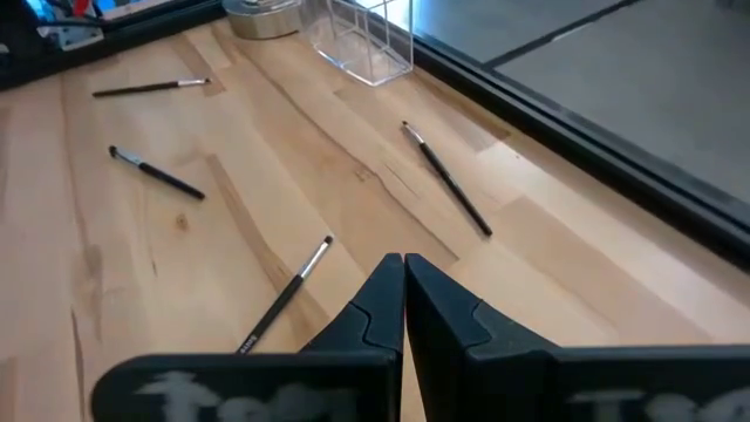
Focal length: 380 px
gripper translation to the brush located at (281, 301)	left by 6.8 centimetres, down by 8.5 centimetres, forward by 10.9 centimetres
